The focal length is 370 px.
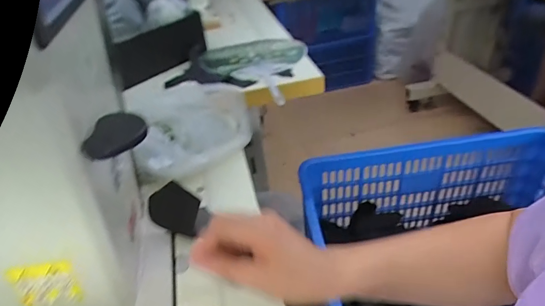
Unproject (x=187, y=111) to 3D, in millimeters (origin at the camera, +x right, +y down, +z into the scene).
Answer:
(-131, -64, 576)

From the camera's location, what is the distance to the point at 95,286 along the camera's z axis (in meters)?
0.350

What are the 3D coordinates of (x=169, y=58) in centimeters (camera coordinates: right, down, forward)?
(-22.8, -20.9, 82.5)

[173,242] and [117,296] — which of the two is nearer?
[117,296]

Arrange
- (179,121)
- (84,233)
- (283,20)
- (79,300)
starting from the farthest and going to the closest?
(283,20) > (179,121) > (79,300) > (84,233)

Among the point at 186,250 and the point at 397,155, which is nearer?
the point at 186,250

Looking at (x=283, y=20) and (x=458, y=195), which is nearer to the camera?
(x=458, y=195)

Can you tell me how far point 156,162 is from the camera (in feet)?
1.676

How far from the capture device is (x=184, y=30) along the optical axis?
30.59 inches

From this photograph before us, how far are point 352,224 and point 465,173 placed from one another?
29.9cm

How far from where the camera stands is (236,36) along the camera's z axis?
1.003m

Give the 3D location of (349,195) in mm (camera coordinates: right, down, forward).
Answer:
(185, 102, 900)

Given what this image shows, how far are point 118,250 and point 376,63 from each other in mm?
2338

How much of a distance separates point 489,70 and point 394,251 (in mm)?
2217

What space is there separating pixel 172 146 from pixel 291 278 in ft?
0.903

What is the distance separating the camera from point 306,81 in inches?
28.34

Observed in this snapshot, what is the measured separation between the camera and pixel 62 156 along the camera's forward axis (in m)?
0.277

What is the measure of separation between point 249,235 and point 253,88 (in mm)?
432

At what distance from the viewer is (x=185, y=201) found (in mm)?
453

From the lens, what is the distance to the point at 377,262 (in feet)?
1.124

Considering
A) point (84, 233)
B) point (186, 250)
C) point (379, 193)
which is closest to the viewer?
point (84, 233)

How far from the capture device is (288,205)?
1105mm

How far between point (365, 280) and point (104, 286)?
0.243 meters
